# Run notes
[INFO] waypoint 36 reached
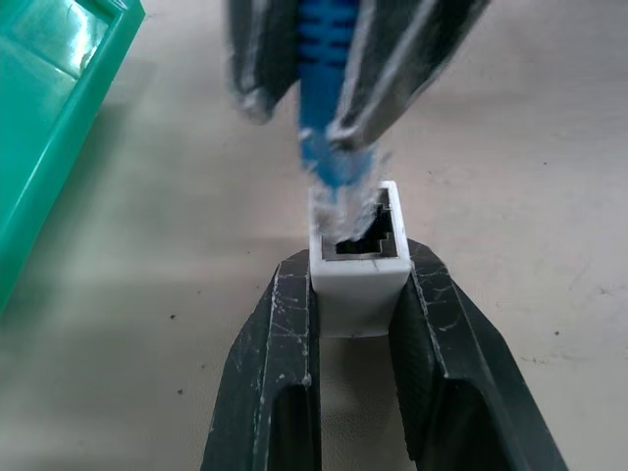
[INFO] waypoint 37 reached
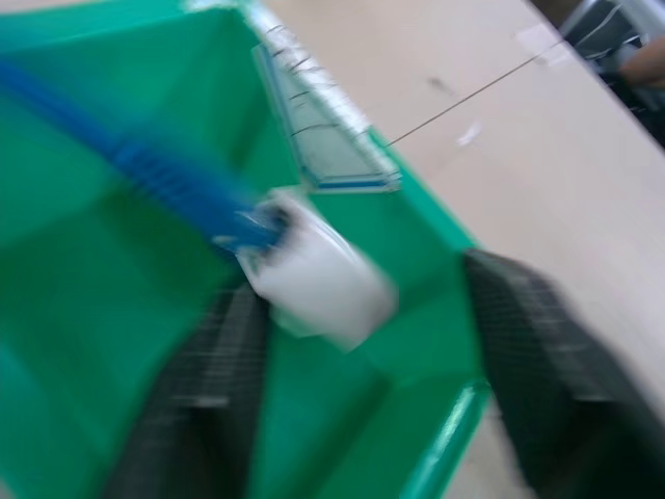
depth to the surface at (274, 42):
5.5 in
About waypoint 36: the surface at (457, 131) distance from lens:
4.6 in
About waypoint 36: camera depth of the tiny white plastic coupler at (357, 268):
2.7 in
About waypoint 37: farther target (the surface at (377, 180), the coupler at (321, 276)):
The surface at (377, 180)
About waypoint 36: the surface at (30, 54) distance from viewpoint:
3.7 in
